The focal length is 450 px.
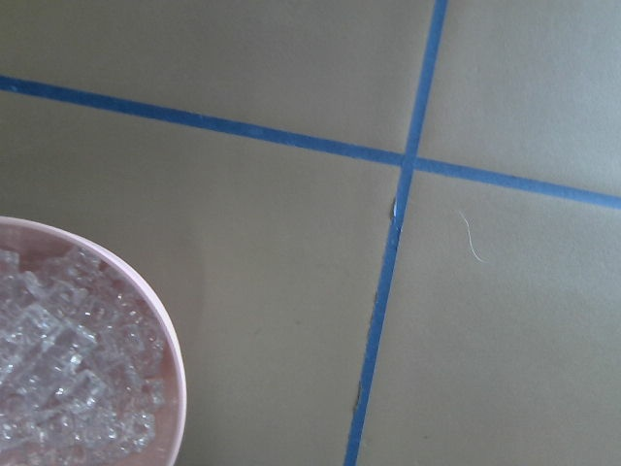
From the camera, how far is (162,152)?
0.326 m

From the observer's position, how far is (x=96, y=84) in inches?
12.45

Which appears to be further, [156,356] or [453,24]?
[453,24]

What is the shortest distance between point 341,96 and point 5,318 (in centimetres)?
27.0

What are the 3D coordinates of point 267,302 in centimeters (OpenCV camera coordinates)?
(-3.4, 5.5, 34.5)

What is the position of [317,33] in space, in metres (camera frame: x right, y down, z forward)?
(0.005, -0.147, 0.334)

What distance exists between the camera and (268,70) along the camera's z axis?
1.086ft

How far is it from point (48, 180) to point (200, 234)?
0.367ft

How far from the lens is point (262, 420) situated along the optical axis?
1.155 ft

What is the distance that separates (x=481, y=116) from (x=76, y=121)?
11.96 inches

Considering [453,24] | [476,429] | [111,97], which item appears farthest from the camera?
[476,429]

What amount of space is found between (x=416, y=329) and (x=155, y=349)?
19.9cm

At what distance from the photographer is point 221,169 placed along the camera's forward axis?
0.332 metres

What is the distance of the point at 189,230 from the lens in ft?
1.091

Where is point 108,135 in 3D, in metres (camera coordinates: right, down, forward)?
(-0.145, -0.069, 0.320)

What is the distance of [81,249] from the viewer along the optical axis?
0.929 ft

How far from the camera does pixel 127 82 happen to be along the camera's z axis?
0.319 metres

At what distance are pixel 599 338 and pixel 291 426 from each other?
0.274m

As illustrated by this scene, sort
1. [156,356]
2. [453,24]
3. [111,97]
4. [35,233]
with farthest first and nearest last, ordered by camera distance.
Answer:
1. [453,24]
2. [111,97]
3. [156,356]
4. [35,233]

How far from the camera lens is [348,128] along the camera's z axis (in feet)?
1.123

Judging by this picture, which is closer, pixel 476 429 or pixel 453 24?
pixel 453 24

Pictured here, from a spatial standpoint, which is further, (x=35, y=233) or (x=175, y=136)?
(x=175, y=136)

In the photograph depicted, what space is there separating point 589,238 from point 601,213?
2.3 cm
